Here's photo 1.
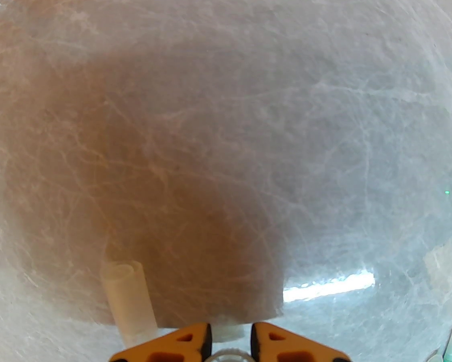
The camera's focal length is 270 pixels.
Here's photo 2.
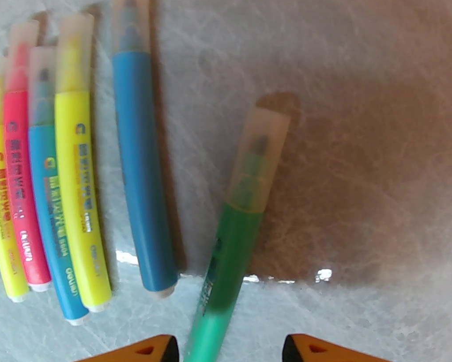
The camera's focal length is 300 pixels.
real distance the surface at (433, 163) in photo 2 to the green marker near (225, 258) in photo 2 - 10.0 centimeters
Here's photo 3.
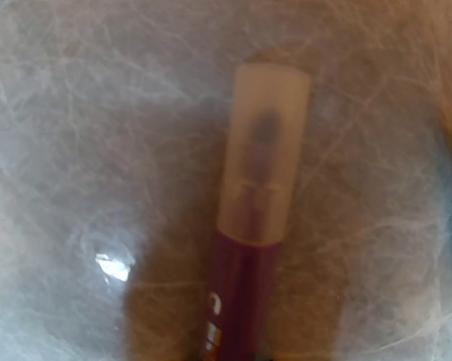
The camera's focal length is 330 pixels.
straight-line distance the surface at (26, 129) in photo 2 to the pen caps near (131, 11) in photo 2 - 7.0 centimeters
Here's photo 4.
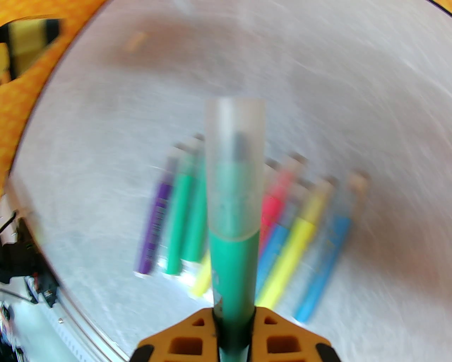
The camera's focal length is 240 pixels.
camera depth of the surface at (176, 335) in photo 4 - 6.7 centimeters
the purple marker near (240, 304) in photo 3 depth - 7.2 centimeters
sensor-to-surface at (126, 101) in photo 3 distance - 7.4 centimeters
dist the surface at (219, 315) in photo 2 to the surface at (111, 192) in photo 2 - 6.8 centimeters
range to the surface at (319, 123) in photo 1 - 8.2 centimeters
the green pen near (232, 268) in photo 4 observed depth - 6.7 centimeters
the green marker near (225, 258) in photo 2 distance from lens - 11.0 centimeters
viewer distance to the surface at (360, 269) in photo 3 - 8.3 centimeters
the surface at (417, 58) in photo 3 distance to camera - 7.2 centimeters
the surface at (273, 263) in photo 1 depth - 9.0 centimeters
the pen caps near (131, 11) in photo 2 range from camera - 10.5 centimeters
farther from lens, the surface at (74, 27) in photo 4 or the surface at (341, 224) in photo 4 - the surface at (74, 27) in photo 4
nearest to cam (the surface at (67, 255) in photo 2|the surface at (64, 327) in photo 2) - the surface at (67, 255) in photo 2
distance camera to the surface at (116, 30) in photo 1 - 7.2 centimeters
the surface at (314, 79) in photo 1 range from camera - 8.0 centimeters
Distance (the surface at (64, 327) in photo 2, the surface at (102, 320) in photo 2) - 3.3 centimeters
